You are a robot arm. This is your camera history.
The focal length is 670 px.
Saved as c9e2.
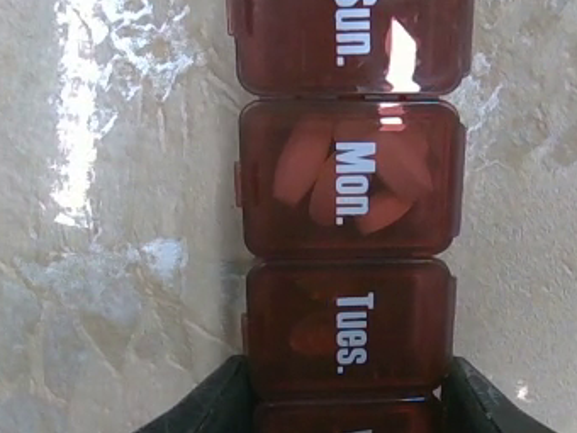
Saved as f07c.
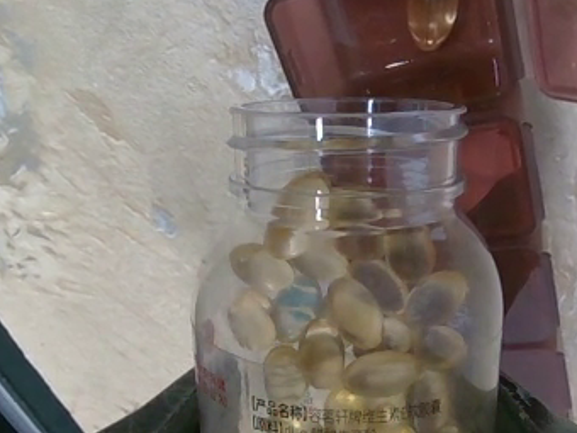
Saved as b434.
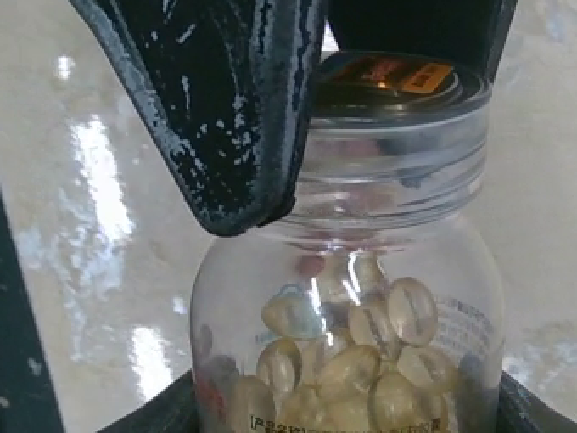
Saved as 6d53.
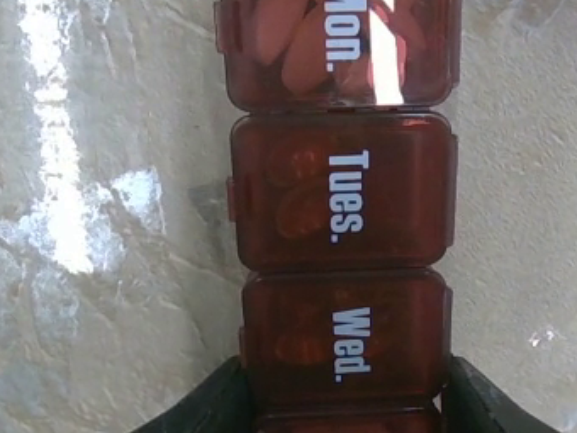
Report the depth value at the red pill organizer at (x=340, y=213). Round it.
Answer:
Approx. 12 cm
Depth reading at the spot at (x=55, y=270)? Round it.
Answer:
Approx. 14 cm
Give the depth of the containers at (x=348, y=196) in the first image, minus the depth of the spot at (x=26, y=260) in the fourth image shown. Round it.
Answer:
-2 cm
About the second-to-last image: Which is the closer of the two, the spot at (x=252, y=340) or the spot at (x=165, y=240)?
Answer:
The spot at (x=252, y=340)
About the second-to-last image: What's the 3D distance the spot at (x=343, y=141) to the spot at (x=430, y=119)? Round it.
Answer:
Approx. 1 cm
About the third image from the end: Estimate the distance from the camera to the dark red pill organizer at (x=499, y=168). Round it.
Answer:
Approx. 12 cm
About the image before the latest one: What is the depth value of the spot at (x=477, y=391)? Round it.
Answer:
Approx. 10 cm
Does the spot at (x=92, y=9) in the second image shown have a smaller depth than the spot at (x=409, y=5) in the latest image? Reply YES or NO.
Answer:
NO
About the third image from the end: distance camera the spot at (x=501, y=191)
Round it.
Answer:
Approx. 12 cm
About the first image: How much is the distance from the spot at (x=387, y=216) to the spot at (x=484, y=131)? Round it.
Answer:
Approx. 4 cm
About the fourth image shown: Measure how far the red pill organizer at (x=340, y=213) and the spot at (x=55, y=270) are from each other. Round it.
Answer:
Approx. 6 cm
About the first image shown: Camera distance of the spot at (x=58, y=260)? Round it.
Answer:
Approx. 14 cm
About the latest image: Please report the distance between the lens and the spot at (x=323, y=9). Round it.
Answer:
Approx. 11 cm
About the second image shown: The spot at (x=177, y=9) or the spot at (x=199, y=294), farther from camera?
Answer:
The spot at (x=177, y=9)
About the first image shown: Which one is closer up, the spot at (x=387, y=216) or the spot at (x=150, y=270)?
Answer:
The spot at (x=387, y=216)
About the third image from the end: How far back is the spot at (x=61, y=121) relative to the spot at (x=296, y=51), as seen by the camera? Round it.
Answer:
Approx. 5 cm
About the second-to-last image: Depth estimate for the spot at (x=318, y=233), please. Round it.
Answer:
Approx. 9 cm
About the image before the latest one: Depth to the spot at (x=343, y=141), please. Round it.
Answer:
Approx. 8 cm
